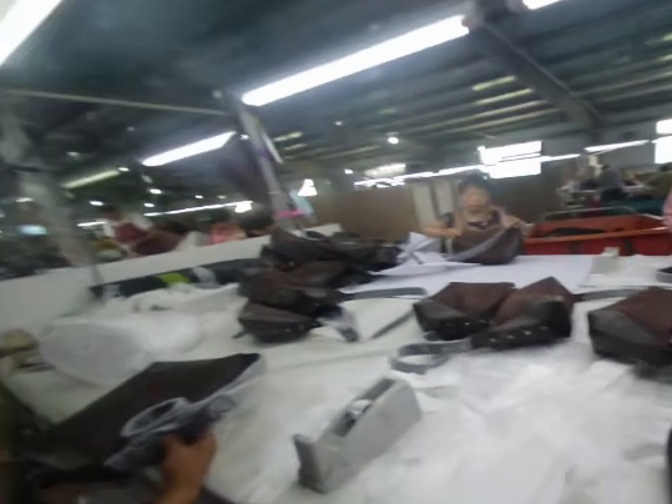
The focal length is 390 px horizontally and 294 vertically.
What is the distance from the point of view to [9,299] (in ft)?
5.008

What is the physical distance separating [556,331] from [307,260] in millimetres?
1105

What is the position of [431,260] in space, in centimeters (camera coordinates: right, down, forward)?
(43.9, 4.5, 180.9)

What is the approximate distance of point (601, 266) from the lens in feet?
4.126

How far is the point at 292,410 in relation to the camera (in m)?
0.705

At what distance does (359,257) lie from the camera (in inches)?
64.97

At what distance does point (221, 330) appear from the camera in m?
1.422

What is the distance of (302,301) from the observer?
1.269 meters

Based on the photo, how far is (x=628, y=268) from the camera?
1170 millimetres

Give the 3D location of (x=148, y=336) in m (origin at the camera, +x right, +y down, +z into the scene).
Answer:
(-0.490, 0.313, 1.195)

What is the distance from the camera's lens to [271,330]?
117.0 centimetres

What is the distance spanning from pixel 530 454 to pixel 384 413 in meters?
0.223

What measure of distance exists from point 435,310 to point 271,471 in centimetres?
52.9

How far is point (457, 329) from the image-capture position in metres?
0.847

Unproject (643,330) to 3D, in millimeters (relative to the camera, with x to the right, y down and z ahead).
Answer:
(514, 165, 536)
